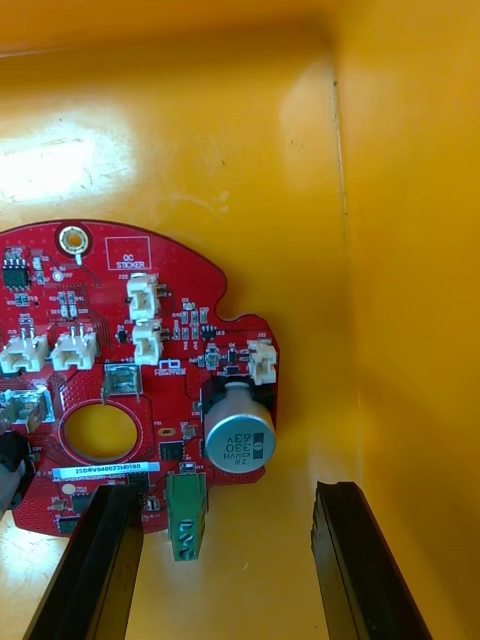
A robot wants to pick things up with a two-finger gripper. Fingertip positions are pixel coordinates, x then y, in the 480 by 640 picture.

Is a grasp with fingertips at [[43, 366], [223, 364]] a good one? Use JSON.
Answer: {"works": false, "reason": "finger_hits_object"}

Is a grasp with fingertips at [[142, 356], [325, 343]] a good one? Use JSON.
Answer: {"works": false, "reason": "slips"}

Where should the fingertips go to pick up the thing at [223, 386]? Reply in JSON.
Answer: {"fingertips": [[155, 403], [321, 386]]}

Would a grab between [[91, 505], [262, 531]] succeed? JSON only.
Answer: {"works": true}

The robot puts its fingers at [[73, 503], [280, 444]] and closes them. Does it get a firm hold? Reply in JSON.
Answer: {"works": false, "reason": "slips"}

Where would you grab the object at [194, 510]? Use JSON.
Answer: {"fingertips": [[127, 501], [241, 508]]}

